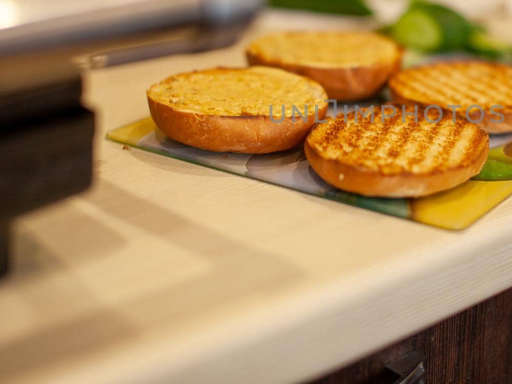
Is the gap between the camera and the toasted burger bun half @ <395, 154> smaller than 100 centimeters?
Yep
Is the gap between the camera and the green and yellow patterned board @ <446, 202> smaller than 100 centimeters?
Yep
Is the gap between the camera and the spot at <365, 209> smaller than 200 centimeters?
Yep
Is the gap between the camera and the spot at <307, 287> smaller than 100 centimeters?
Yep
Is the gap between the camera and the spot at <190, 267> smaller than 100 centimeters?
Yep
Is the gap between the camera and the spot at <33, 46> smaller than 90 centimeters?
Yep
